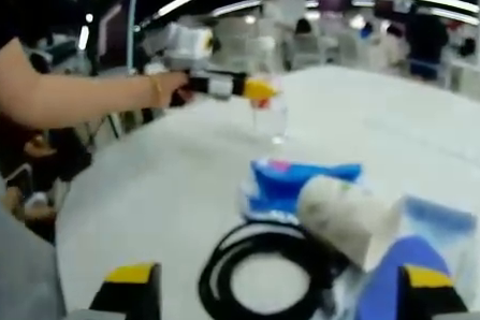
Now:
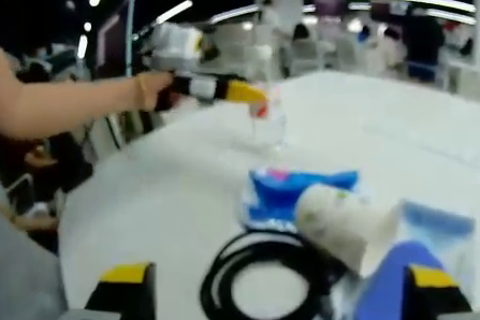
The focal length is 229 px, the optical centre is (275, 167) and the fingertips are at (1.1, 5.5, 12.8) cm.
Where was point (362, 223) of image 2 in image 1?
[366, 216]
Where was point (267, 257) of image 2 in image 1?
[268, 248]
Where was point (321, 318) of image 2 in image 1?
[323, 312]
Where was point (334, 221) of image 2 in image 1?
[337, 213]
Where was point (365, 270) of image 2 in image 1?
[368, 263]
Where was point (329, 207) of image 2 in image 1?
[332, 199]
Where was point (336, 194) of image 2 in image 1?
[340, 186]
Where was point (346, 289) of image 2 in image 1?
[348, 282]
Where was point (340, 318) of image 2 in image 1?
[342, 312]
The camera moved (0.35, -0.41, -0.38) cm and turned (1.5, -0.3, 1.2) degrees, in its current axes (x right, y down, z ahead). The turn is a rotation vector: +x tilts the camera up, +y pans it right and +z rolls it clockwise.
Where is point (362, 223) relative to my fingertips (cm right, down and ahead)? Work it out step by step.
Same point in image 1: (366, 216)
Lens distortion: small
Corrected for the turn = (366, 216) rotated by (-1.5, 0.3, -1.2) degrees = (369, 220)
Disparity in x = 369 - 362 = 7 px, too small to triangulate
Depth by eye ≈ 15.4 cm
Right of the camera ≈ 6.3 cm
Down from the camera ≈ 4.1 cm
Offset = (right, down, depth) - fingertips = (6.3, 4.1, 15.4) - (1.1, 5.5, 12.8) = (5.2, -1.4, 2.6) cm
Between the fingers? no
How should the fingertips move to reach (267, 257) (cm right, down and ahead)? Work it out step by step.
Same point in image 1: (268, 248)
Lens distortion: small
Corrected for the turn = (268, 248) rotated by (-1.5, 0.3, -1.2) degrees = (271, 255)
Disparity in x = 271 - 267 = 4 px, too small to triangulate
Depth by eye ≈ 20.8 cm
Right of the camera ≈ -0.7 cm
Down from the camera ≈ 8.7 cm
Offset = (right, down, depth) - fingertips = (-0.7, 8.7, 20.8) - (1.1, 5.5, 12.8) = (-1.8, 3.2, 8.0) cm
Between the fingers? no
